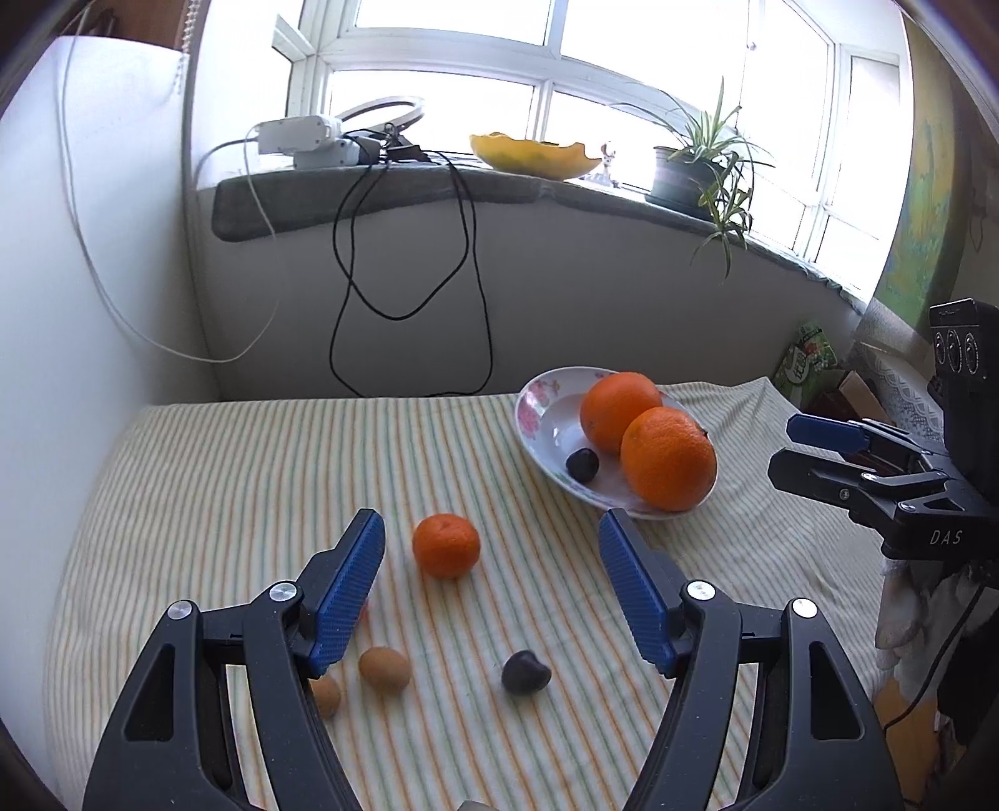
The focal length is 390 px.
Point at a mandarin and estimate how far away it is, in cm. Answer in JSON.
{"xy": [445, 544], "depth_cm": 20.1}
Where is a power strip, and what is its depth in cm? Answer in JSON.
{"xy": [294, 135], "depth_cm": 34.0}
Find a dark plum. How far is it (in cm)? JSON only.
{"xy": [526, 672], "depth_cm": 15.7}
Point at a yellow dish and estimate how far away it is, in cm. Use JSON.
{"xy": [534, 153], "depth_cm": 42.2}
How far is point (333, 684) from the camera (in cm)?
14.0
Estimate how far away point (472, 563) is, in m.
0.209
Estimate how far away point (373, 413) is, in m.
0.320
